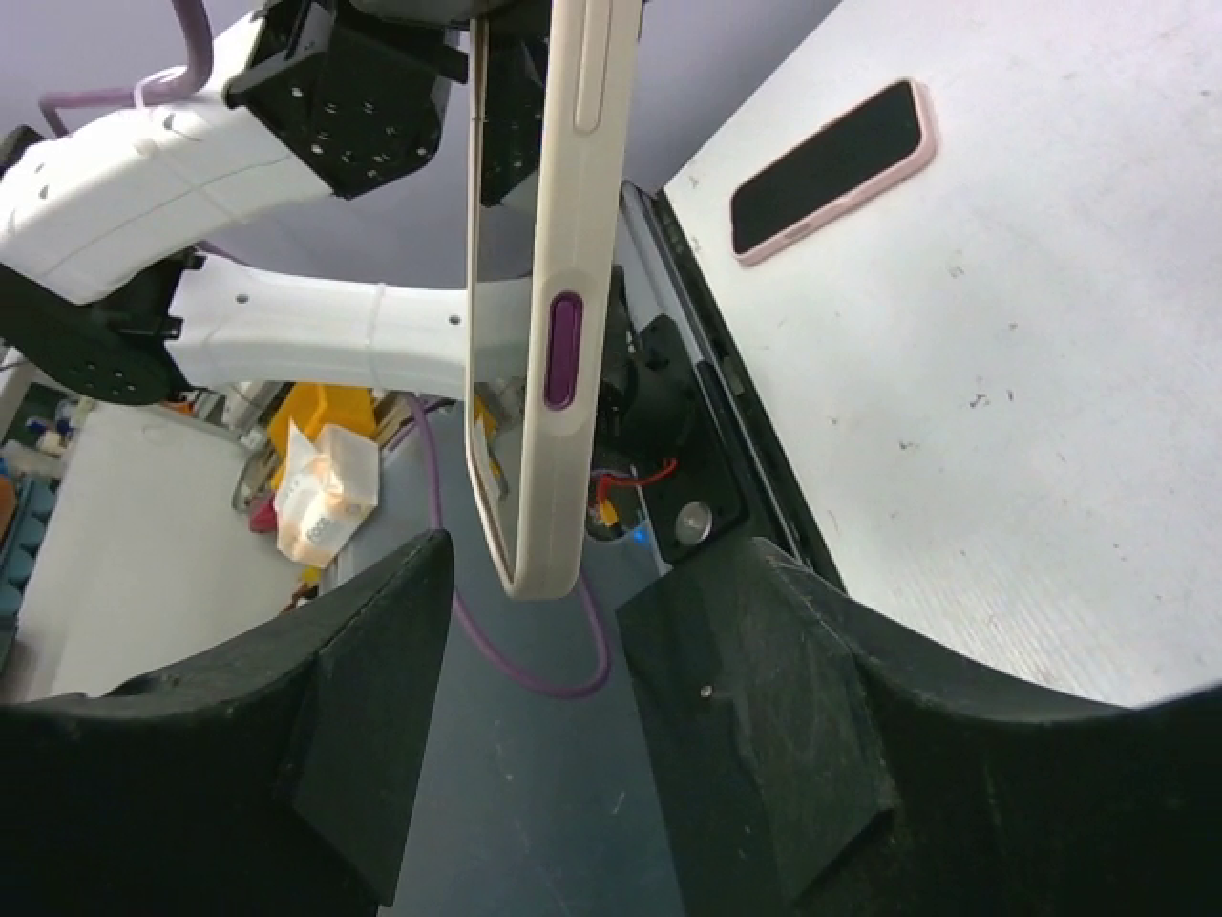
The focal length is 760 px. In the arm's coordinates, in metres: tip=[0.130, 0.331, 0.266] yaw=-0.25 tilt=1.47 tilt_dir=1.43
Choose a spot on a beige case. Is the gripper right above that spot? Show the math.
Beige case: pixel (583, 161)
Spot straight below the gripper: (592, 550)
Gap right in the picture ≈ 0.048 m
Gap up in the picture ≈ 0.030 m
Picture right, in the arm's axes = (cos(yaw), sin(yaw)) = (cos(-0.25), sin(-0.25)) = (0.969, -0.247)
Picture up, in the arm's axes = (-sin(yaw), cos(yaw)) = (0.247, 0.969)
Move = gap right · picture right + gap up · picture up = 0.048 · (0.969, -0.247) + 0.030 · (0.247, 0.969) = (0.054, 0.017) m
New position = tip + move = (0.130, 0.331) + (0.054, 0.017) = (0.184, 0.348) m
Distance to move = √(0.054² + 0.017²) = 0.057 m
Lined up (within 0.02 m)? 0.057 ≥ 0.02, so no
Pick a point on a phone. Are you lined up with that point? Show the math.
Phone: pixel (884, 142)
Spot straight below the gripper: (592, 550)
Gap right in the picture ≈ 0.006 m
Gap up in the picture ≈ 0.358 m
Picture right, in the arm's axes = (cos(yaw), sin(yaw)) = (cos(-0.25), sin(-0.25)) = (0.969, -0.247)
Picture up, in the arm's axes = (-sin(yaw), cos(yaw)) = (0.247, 0.969)
Move = gap right · picture right + gap up · picture up = 0.006 · (0.969, -0.247) + 0.358 · (0.247, 0.969) = (0.094, 0.345) m
New position = tip + move = (0.130, 0.331) + (0.094, 0.345) = (0.224, 0.676) m
Distance to move = √(0.094² + 0.345²) = 0.358 m
Lined up (within 0.02 m)? 0.358 ≥ 0.02, so no
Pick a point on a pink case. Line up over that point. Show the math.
Pink case: pixel (923, 153)
Spot straight below the gripper: (592, 550)
Gap right in the picture ≈ 0.023 m
Gap up in the picture ≈ 0.333 m
Picture right, in the arm's axes = (cos(yaw), sin(yaw)) = (cos(-0.25), sin(-0.25)) = (0.969, -0.247)
Picture up, in the arm's axes = (-sin(yaw), cos(yaw)) = (0.247, 0.969)
Move = gap right · picture right + gap up · picture up = 0.023 · (0.969, -0.247) + 0.333 · (0.247, 0.969) = (0.105, 0.317) m
New position = tip + move = (0.130, 0.331) + (0.105, 0.317) = (0.235, 0.648) m
Distance to move = √(0.105² + 0.317²) = 0.334 m
Lined up before the move (within 0.02 m)? 0.334 ≥ 0.02, so no
